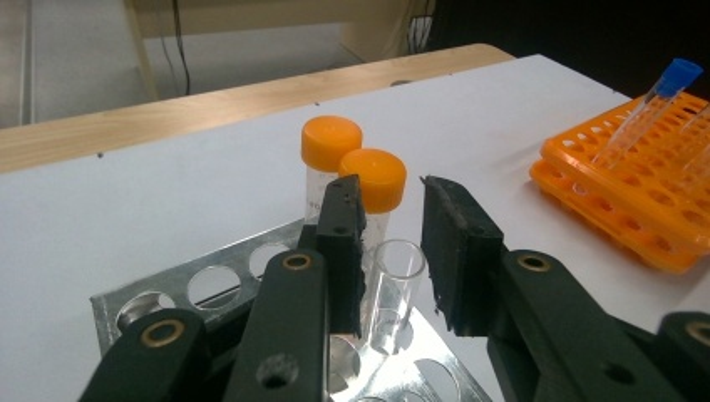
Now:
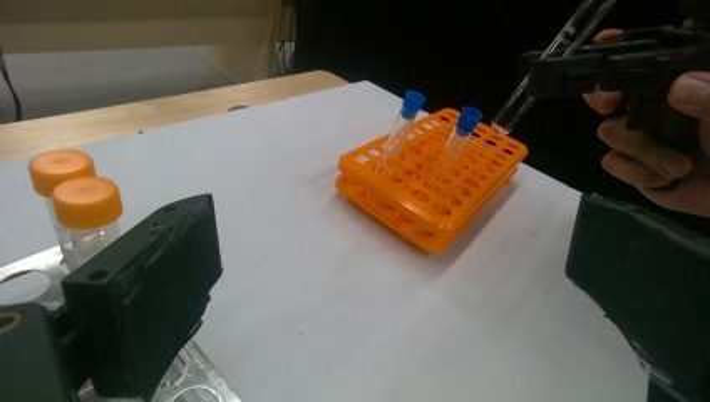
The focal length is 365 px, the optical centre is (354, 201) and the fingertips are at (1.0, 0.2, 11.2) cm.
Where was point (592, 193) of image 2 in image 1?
out of view
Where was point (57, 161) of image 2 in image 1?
[329, 129]
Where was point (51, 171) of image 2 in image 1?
[328, 140]
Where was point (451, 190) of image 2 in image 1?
[696, 193]
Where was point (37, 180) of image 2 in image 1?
[311, 149]
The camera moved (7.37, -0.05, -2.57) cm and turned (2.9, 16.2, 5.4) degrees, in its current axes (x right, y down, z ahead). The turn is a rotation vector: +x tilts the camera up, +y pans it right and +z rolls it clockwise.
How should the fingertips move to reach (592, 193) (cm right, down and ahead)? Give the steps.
Match in image 1: out of view, so can't triangulate
Estimated depth ≈ 8.8 cm
Right of the camera = (x - centre x) × depth / focal length = (592 - 354) × 8.8 / 365 = 5.7 cm
Down from the camera = (y - centre y) × depth / focal length = (193 - 201) × 8.8 / 365 = -0.2 cm
From the fingertips = (right, down, depth) - fingertips = (5.7, -0.2, 8.8) - (1.0, 0.2, 11.2) = (4.7, -0.4, -2.4) cm
If I closed now, would that point be between the fingertips? maybe
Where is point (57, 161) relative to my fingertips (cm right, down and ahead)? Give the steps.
Match in image 1: (329, 129)
Lens distortion: small
Corrected for the turn = (329, 129) rotated by (-2.9, -16.2, -5.4) degrees = (215, 152)
Parallax in x = 215 - 57 = 158 px
Pixels from centre = 215 - 354 = -139 px
Depth = (focal length × move right - pixels from centre × move ahead) / parallax = (365 × 7.37 - (-139) × (-2.57)) / 158 = (2690.05 - 357.23) / 158 = 2332.82 / 158 = 14.8 cm
Right of the camera = (x - centre x) × depth / focal length = (57 - 354) × 14.8 / 365 = -12.0 cm
Down from the camera = (y - centre y) × depth / focal length = (161 - 201) × 14.8 / 365 = -1.6 cm
From the fingertips = (right, down, depth) - fingertips = (-12.0, -1.6, 14.8) - (1.0, 0.2, 11.2) = (-13.0, -1.8, 3.6) cm
If I closed now, would that point be between the fingertips? no
